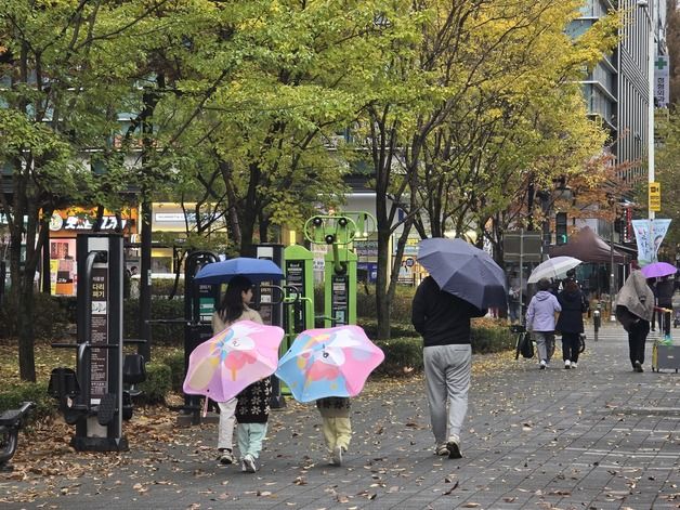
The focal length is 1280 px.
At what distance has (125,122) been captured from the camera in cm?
1859

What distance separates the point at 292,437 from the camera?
41.8 feet

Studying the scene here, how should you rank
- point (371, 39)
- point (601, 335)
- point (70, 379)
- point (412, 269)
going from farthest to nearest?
point (412, 269) → point (601, 335) → point (371, 39) → point (70, 379)

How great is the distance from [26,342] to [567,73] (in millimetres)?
13795

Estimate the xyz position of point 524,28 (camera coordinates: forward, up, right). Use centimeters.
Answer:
(2389, 424, 346)

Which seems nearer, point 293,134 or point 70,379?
point 70,379

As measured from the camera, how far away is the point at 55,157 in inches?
522

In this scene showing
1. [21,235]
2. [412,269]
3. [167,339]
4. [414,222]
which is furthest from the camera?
[412,269]

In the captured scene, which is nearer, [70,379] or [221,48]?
[70,379]

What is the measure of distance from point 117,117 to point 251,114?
98.7 inches

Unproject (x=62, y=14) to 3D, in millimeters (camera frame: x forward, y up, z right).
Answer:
(13820, 2603, -3008)

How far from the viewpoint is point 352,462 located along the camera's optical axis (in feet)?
35.1

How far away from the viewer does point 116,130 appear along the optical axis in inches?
635

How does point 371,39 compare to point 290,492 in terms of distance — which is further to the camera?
point 371,39

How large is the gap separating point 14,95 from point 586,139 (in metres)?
32.6

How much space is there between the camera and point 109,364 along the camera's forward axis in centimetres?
1169

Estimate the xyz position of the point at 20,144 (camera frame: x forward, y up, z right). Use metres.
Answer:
(12.01, 1.04, -3.01)

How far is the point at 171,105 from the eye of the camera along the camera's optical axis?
59.6 ft

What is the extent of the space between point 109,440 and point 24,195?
3526 millimetres

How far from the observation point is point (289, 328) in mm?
18078

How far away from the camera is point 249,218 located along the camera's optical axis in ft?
63.9

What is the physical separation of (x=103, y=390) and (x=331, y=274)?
920cm

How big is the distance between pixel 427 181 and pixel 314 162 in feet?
9.63
